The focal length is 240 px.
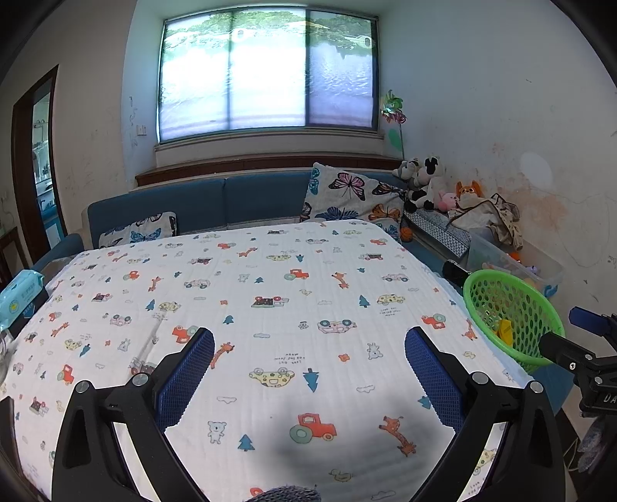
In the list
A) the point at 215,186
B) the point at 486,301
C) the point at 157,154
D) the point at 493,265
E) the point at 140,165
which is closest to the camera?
the point at 486,301

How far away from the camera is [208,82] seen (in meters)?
1.506

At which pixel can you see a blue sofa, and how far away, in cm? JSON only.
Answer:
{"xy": [216, 200], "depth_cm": 126.9}

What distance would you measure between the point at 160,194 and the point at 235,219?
506mm

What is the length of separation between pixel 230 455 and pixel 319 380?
13.1cm

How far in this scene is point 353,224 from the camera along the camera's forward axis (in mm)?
676

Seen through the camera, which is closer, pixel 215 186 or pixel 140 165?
pixel 215 186

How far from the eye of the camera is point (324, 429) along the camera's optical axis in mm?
192

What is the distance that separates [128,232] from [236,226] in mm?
665

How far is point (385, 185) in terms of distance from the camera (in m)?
1.329

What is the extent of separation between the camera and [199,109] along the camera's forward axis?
1.613 metres

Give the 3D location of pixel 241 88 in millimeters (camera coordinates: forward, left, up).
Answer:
(1605, 583, 1517)

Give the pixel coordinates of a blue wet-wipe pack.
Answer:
(19,294)

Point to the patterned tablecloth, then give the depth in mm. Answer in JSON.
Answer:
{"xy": [247, 294], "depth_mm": 388}

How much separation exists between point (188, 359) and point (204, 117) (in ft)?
7.326

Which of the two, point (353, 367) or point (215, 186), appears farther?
point (215, 186)

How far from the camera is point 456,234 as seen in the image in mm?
1009

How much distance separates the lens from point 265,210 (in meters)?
1.331

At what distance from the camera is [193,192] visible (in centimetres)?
122.7

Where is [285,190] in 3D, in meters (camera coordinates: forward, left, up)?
(1.310, 0.128, 0.411)
